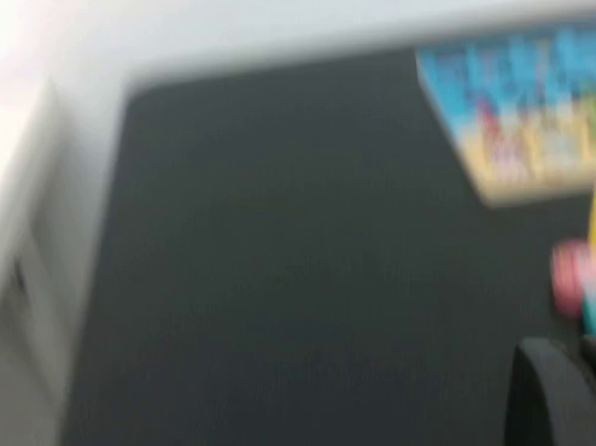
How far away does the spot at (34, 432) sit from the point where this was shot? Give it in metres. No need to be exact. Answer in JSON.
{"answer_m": 0.79}
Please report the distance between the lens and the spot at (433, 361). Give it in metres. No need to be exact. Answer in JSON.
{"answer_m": 0.38}
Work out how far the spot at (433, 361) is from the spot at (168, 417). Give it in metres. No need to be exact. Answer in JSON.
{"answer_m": 0.14}
